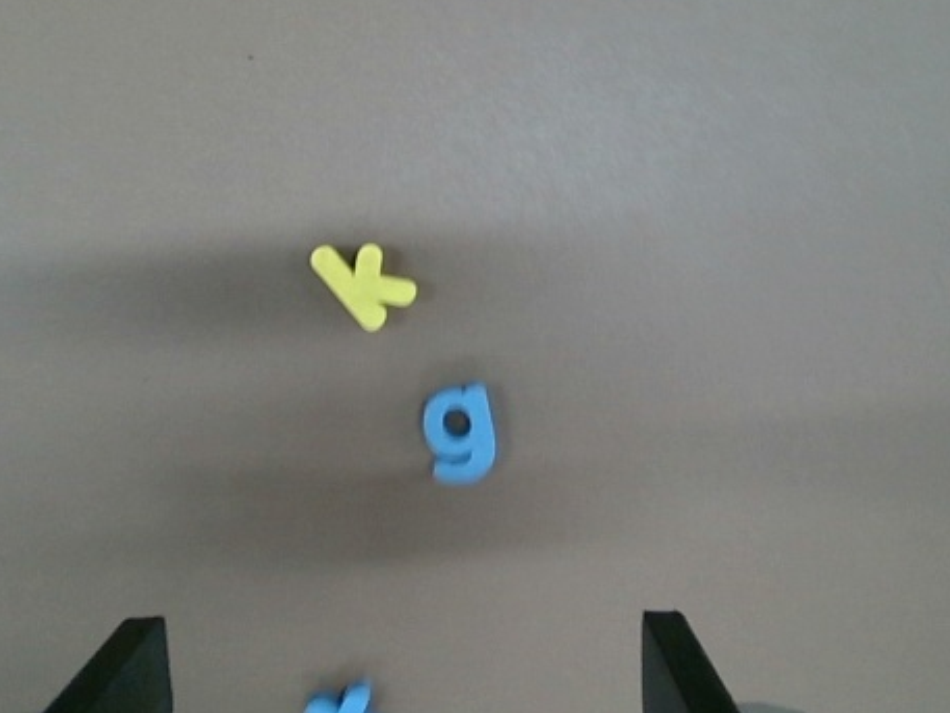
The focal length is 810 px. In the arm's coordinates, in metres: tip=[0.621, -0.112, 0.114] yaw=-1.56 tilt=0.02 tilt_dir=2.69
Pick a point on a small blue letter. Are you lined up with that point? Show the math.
Small blue letter: at (464, 450)
Spot straight below the gripper: (427, 459)
Error right in the image ≈ 0.013 m
Error up in the image ≈ 0.006 m
Image right, in the arm's axes = (cos(yaw), sin(yaw)) = (cos(-1.56), sin(-1.56)) = (0.011, -1.000)
Image up, in the arm's axes = (-sin(yaw), cos(yaw)) = (1.000, 0.011)
Move = error right × image right + error up × image up = 0.013 × (0.011, -1.000) + 0.006 × (1.000, 0.011) = (0.006, -0.013) m
Target = tip + move = (0.621, -0.112) + (0.006, -0.013) = (0.627, -0.125) m
Length of the move = √(0.006² + (-0.013)²) = 0.014 m
Lined up (within 0.02 m)? 0.014 < 0.02, so yes
